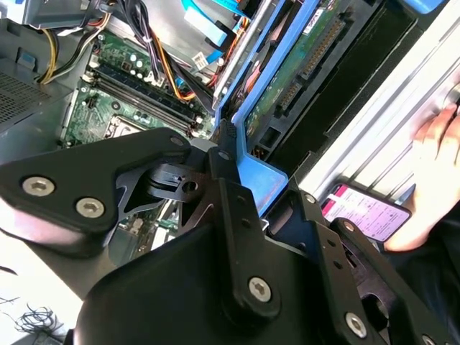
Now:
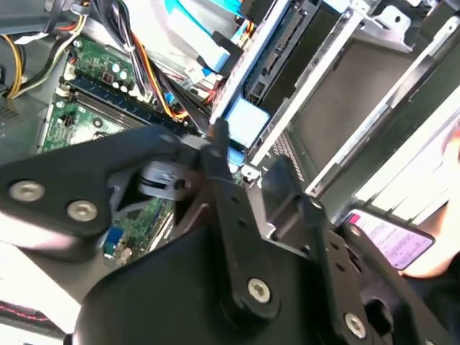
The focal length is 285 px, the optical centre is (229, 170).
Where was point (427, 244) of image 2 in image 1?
[404, 217]
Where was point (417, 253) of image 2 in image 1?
[395, 226]
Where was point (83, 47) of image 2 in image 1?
[106, 40]
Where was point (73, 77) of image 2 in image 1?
[98, 65]
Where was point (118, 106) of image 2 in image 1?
[135, 90]
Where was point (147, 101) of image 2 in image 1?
[159, 86]
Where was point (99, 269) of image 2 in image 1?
on the gripper
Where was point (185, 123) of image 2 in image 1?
[191, 105]
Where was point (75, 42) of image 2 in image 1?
[99, 35]
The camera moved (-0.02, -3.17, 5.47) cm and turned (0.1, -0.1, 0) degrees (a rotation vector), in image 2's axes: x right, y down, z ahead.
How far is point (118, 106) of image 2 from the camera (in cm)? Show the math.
Match in image 1: (135, 90)
Lens distortion: small
Corrected for the turn = (135, 90) rotated by (-0.1, 0.1, 0) degrees = (136, 91)
Shift in x = 136 - 118 = 18 px
Pixels from centre = 136 - 229 = -93 px
Depth = (focal length * move right - pixels from centre * move ahead) / shift = (285 * (-0.02) - (-93) * 5.47) / 18 = (-5.7 - (-508.71)) / 18 = 503.01 / 18 = 27.9 cm
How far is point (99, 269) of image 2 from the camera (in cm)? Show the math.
Match in image 1: it moves with the camera, so can't triangulate
Depth ≈ 6.5 cm
